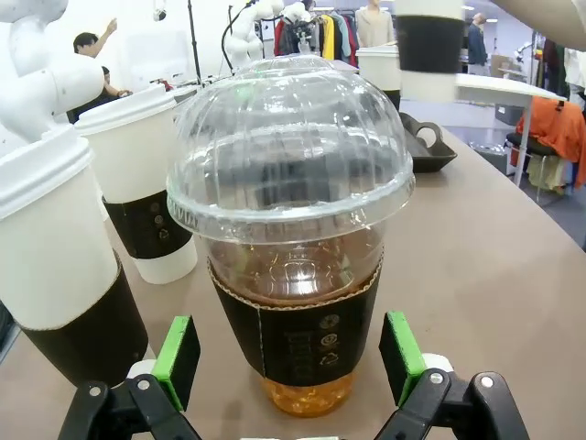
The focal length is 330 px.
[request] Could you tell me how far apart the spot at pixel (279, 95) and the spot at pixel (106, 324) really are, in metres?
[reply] 0.14 metres.
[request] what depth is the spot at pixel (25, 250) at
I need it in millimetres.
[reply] 103 millimetres.
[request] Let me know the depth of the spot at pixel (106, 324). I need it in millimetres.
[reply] 148 millimetres.
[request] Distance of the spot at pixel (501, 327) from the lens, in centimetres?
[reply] 21 centimetres.
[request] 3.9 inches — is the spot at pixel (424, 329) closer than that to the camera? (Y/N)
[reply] N.
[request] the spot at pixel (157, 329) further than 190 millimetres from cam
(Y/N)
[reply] Y.
